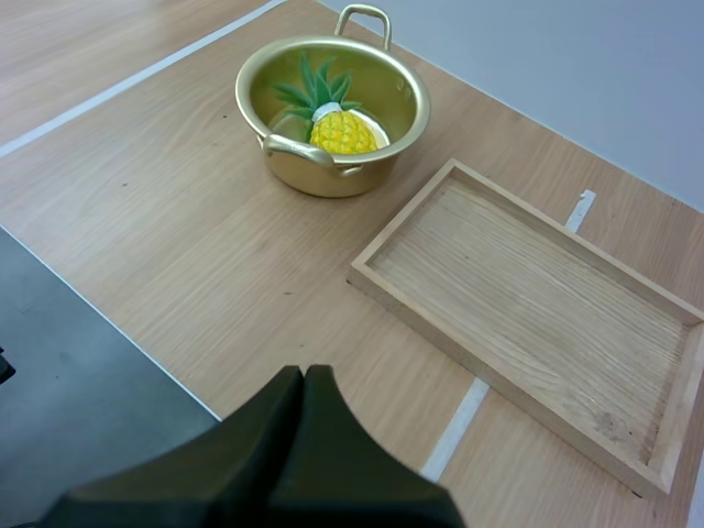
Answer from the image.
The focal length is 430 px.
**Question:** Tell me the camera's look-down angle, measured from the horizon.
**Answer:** about 58°

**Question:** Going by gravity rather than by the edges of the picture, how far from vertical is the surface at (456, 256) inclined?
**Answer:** about 90°

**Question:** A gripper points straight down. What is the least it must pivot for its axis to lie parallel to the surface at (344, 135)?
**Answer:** about 77°

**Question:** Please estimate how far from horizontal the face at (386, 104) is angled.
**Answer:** about 77°

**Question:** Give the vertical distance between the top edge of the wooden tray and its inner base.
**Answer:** about 1.6 centimeters

